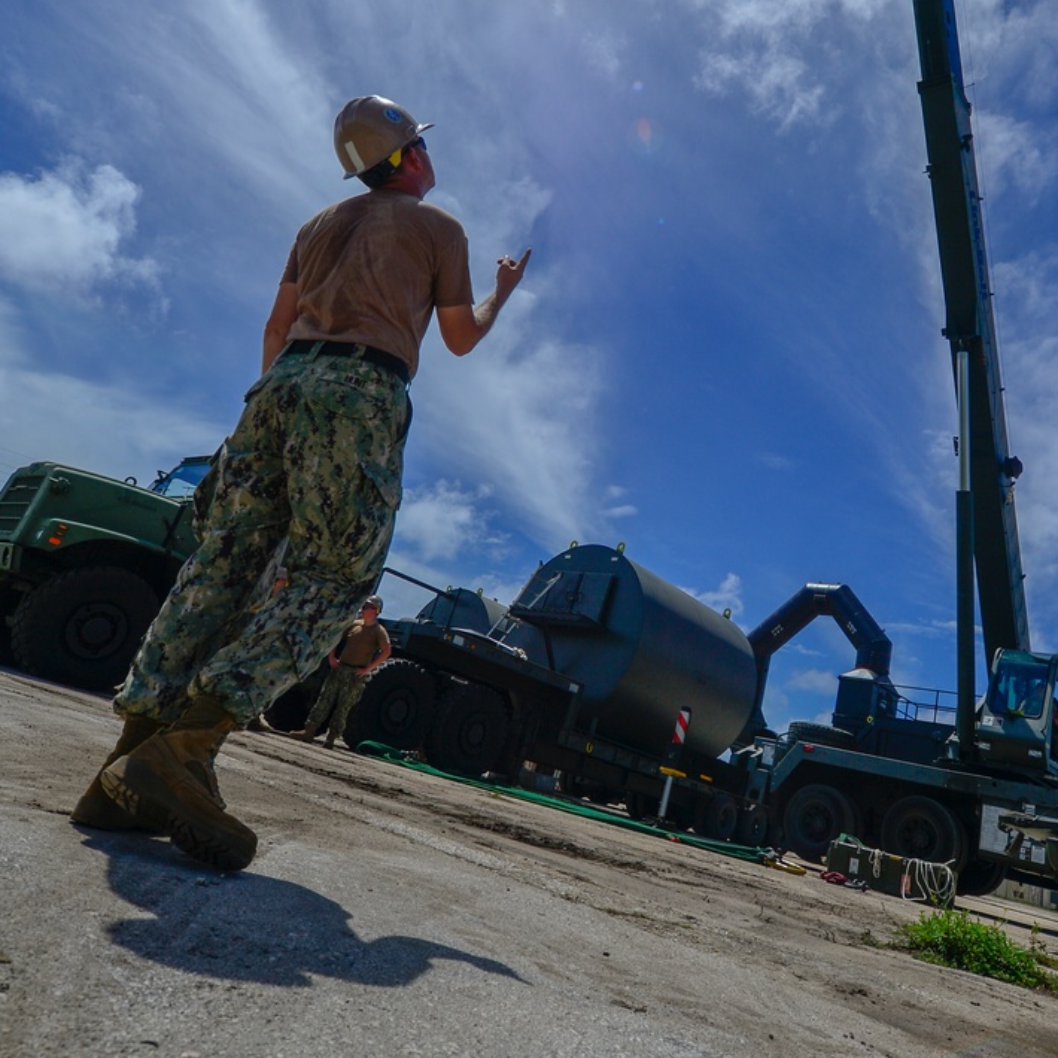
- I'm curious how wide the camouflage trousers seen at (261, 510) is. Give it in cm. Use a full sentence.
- Width-wise, the camouflage trousers seen at (261, 510) comes in at 43.9 cm.
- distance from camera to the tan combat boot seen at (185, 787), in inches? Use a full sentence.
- The tan combat boot seen at (185, 787) appears at a camera distance of 100.0 in.
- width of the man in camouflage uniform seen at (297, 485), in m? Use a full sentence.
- The real-world width of the man in camouflage uniform seen at (297, 485) is close to 0.446 m.
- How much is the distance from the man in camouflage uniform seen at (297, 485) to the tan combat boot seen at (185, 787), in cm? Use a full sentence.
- A straight line from the man in camouflage uniform seen at (297, 485) to the tan combat boot seen at (185, 787) would be 70.3 cm long.
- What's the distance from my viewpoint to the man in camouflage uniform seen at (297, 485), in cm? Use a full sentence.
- The distance from the camera to the man in camouflage uniform seen at (297, 485) is 281.2 cm.
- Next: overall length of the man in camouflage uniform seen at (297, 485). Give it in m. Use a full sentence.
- Tip to tip, the man in camouflage uniform seen at (297, 485) measures about 1.819 m.
